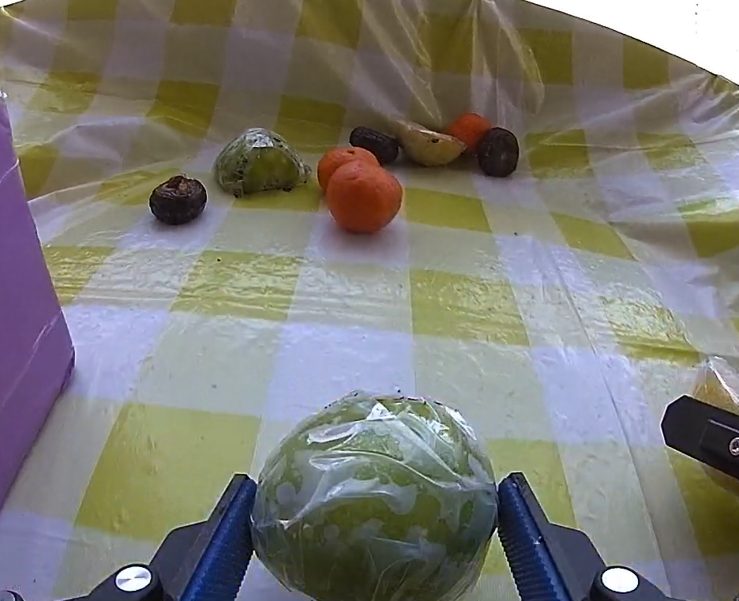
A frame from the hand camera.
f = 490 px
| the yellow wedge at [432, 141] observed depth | 36 centimeters |
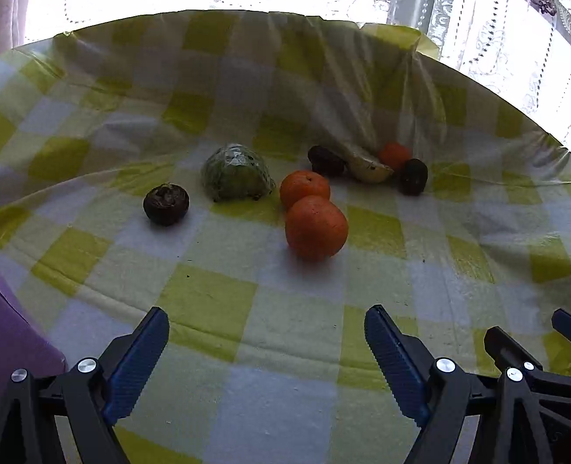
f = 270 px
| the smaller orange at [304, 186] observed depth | 21 centimeters |
